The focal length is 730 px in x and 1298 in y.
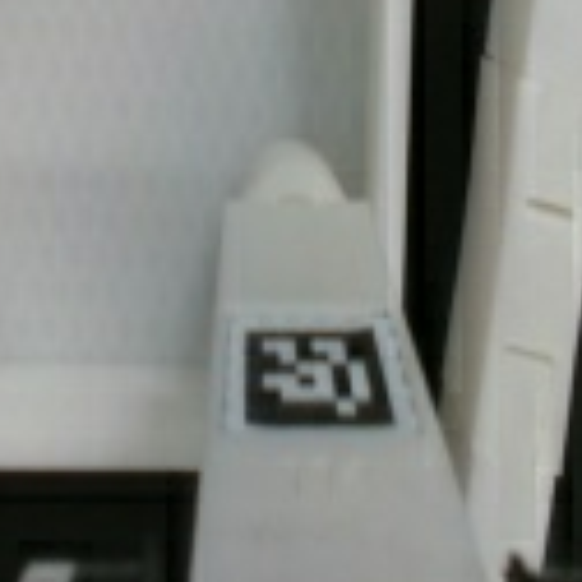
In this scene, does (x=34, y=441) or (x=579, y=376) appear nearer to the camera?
(x=34, y=441)

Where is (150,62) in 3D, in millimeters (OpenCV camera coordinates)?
(-36, -33, 184)

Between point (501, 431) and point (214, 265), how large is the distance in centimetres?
7.6

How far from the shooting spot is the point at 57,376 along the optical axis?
19.0 centimetres

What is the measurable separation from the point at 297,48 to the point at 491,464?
7.4 centimetres

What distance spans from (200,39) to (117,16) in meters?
0.021

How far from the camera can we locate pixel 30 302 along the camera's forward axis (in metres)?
0.192

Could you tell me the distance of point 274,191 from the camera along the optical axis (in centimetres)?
17.6

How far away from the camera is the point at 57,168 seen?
187mm

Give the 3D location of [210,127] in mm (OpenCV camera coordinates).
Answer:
(-21, -24, 187)

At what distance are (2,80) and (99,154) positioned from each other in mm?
26

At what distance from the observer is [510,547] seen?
178 mm

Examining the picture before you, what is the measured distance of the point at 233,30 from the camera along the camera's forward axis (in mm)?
183

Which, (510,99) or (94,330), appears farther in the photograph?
(94,330)

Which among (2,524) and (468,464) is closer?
(468,464)

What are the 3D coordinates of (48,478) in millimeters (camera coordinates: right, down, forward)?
(-67, 29, 202)

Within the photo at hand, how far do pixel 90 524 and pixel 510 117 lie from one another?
5.00 inches

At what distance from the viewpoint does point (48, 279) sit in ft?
0.626

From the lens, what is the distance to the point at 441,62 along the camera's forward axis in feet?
0.616

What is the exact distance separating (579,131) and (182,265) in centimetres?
9.9

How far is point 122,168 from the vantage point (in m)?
0.187
